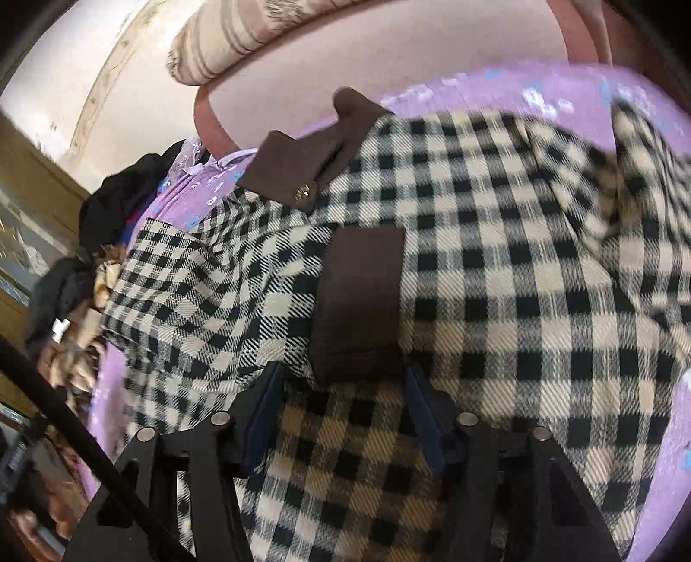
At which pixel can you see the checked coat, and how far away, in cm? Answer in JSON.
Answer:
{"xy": [497, 268], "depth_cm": 12.2}

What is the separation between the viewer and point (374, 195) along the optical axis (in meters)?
0.189

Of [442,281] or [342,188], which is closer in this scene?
[442,281]

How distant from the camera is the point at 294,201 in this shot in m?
0.225

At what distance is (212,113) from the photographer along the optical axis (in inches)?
15.29

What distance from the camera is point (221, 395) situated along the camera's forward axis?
165 millimetres

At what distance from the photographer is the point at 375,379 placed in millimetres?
126

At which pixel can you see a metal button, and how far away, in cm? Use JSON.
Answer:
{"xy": [305, 192], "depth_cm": 22.1}

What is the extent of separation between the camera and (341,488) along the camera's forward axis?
0.105 m

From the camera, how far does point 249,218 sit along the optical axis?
0.834 feet

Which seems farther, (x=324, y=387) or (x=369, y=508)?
(x=324, y=387)

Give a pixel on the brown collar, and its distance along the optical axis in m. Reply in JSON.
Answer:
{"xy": [302, 169], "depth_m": 0.235}

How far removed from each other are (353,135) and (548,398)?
24.1 centimetres

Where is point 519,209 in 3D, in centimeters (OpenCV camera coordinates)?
(10.6, -5.2, 12.6)

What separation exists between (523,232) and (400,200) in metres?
0.088

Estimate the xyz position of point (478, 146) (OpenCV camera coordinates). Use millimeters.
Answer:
(102, -112, 156)

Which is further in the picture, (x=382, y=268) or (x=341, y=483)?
(x=382, y=268)

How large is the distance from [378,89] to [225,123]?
0.294 metres

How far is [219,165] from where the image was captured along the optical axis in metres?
0.478

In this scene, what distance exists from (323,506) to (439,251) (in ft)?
0.502
